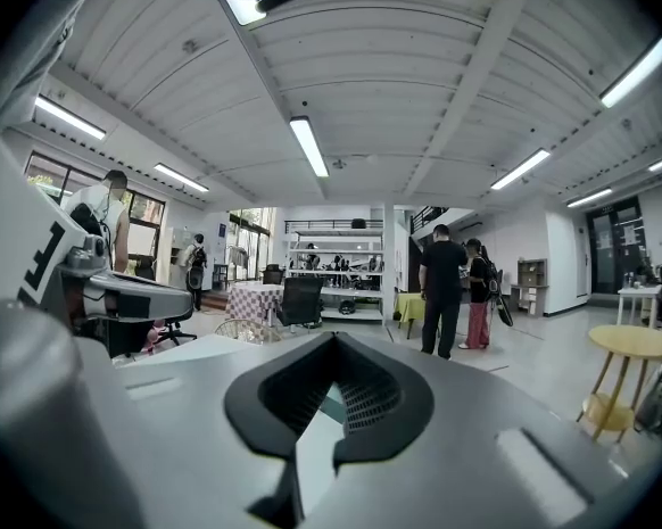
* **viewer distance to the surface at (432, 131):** 1.80 m
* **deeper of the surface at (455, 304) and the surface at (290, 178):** the surface at (290, 178)
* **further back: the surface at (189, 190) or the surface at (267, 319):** the surface at (189, 190)
